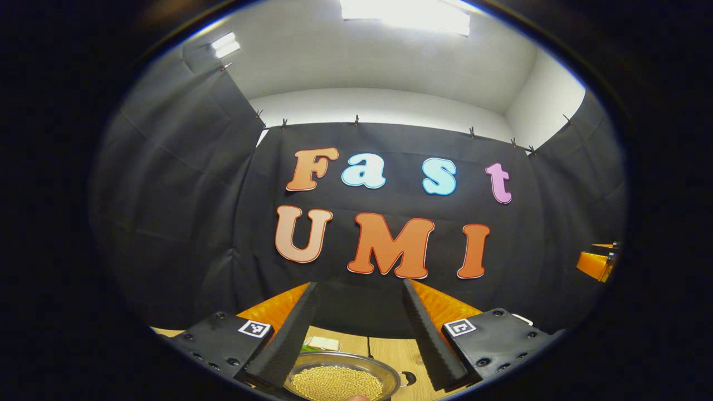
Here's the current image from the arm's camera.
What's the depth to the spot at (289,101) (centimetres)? The spot at (289,101) lies at roughly 221.4 cm from the camera.
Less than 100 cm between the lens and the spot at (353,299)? yep
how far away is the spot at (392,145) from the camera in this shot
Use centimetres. From the viewpoint of this photo, the spot at (392,145) is 89.7 cm away.
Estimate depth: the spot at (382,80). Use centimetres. From the viewpoint of this photo, the spot at (382,80) is 205.6 cm away.
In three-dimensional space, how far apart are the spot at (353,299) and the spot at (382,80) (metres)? A string stretched from the spot at (353,299) to the spot at (382,80) would measure 2.954 m.
